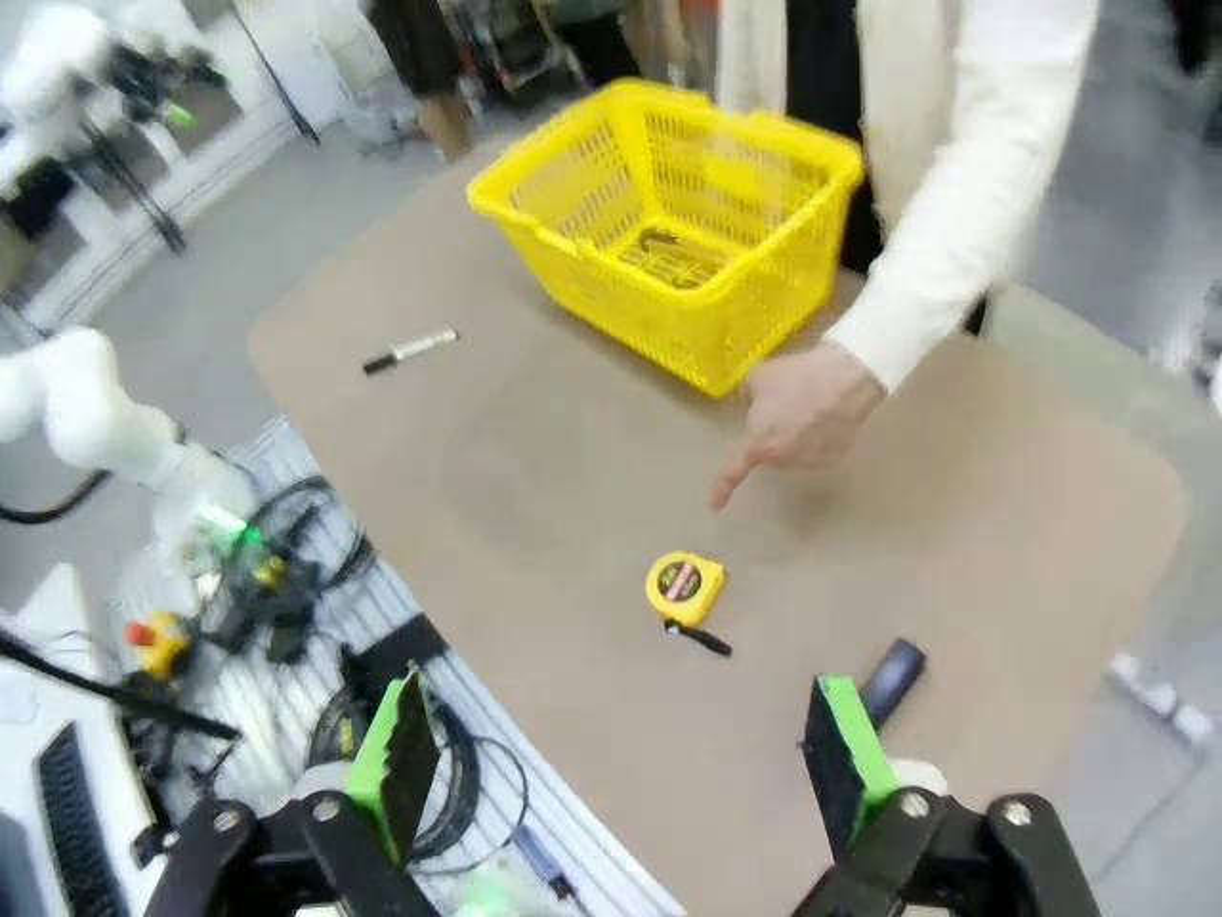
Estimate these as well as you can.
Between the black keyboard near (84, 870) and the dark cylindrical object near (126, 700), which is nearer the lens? The dark cylindrical object is the nearer one.
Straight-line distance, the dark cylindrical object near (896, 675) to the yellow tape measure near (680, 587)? Around 197 mm, point to point.
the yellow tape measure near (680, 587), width Maybe 62 mm.
